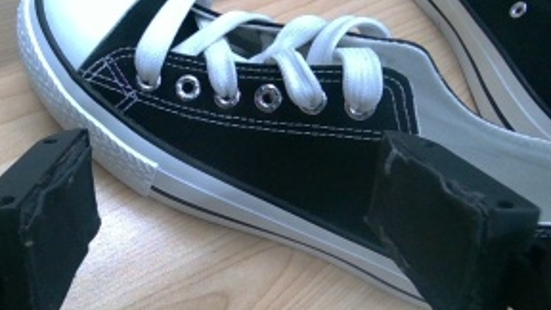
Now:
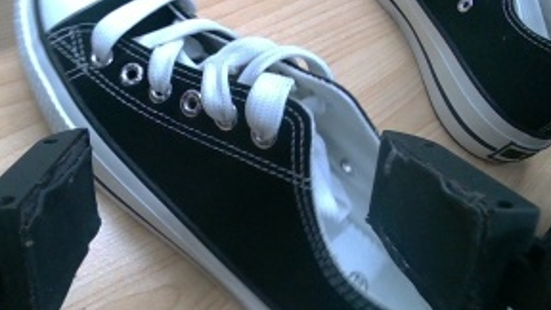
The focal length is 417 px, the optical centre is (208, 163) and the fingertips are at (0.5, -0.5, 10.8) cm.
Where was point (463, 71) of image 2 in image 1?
[516, 79]
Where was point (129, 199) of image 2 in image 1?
[200, 200]
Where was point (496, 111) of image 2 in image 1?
out of view
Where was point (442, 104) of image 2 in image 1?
[490, 110]
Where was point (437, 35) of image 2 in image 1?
[486, 41]
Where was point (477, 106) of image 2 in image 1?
[530, 113]
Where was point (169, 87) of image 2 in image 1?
[236, 90]
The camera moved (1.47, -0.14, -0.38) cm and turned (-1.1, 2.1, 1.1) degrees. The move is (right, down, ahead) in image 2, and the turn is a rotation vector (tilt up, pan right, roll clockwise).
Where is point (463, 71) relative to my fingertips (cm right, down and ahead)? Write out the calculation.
In image 1: (516, 79)
Lens distortion: small
With the camera's turn undone = (516, 79) rotated by (1.1, -2.1, -1.1) degrees = (493, 67)
Disparity in x = 493 - 463 = 30 px
Pixels from centre = 493 - 208 = 285 px
Depth = (focal length * move right - pixels from centre * move ahead) / disparity = (417 * 1.47 - 285 * (-0.38)) / 30 = (612.99 - (-108.3)) / 30 = 721.29 / 30 = 24.0 cm
Right of the camera = (x - centre x) * depth / focal length = (463 - 208) * 24.0 / 417 = 14.7 cm
Down from the camera = (y - centre y) * depth / focal length = (71 - 163) * 24.0 / 417 = -5.3 cm
From the fingertips = (right, down, depth) - fingertips = (14.7, -5.3, 24.0) - (0.5, -0.5, 10.8) = (14.2, -4.8, 13.2) cm
Between the fingers? no
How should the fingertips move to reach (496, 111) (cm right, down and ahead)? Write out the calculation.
In image 1: out of view, so can't triangulate
Estimated depth ≈ 23.4 cm
Right of the camera = (x - centre x) * depth / focal length = (496 - 208) * 23.4 / 417 = 16.2 cm
Down from the camera = (y - centre y) * depth / focal length = (111 - 163) * 23.4 / 417 = -2.9 cm
From the fingertips = (right, down, depth) - fingertips = (16.2, -2.9, 23.4) - (0.5, -0.5, 10.8) = (15.7, -2.4, 12.6) cm
Between the fingers? no
